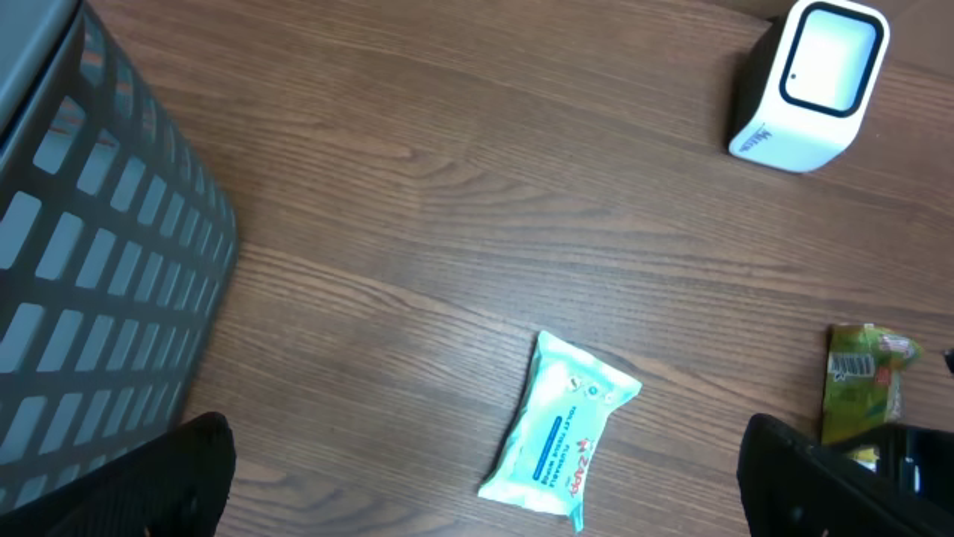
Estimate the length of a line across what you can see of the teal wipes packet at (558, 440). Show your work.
True size ≈ 12.3 cm
Opposite edges: (532, 509), (592, 356)
Size in pixels = √((592 - 532)² + (509 - 356)²) = 164 px
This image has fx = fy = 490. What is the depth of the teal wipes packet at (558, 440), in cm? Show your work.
Distance = focal length · true size / size in pixels = 490 · 12.3 / 164 = 36.8 cm
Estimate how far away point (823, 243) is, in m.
0.448
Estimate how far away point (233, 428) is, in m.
0.370
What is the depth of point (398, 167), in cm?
42.6
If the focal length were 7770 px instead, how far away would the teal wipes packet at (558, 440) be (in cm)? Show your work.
Distance = focal length · true size / size in pixels = 7770 · 12.3 / 164 = 582.8 cm
